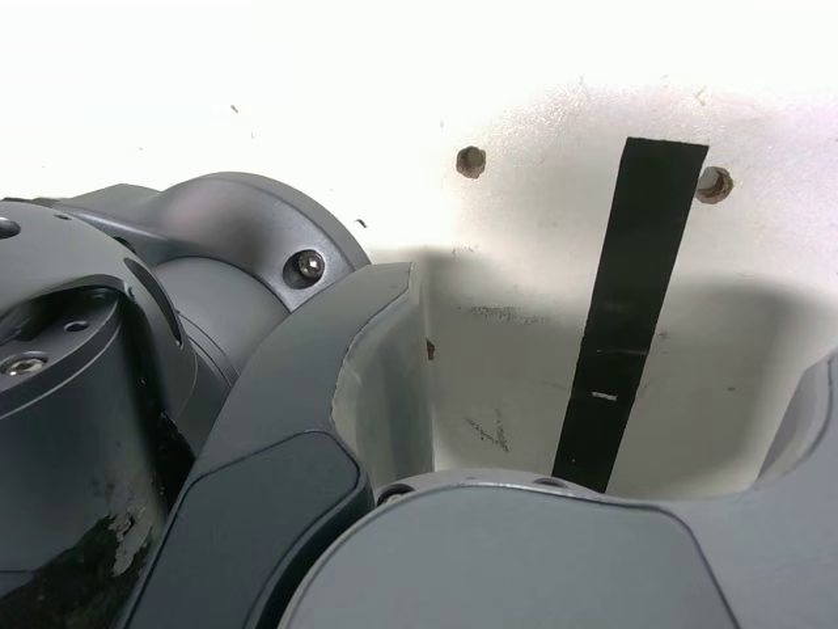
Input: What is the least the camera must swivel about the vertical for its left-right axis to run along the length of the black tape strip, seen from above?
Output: About 88°
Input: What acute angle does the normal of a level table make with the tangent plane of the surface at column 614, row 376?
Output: About 89°
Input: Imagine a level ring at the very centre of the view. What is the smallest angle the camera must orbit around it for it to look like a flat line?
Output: About 58°
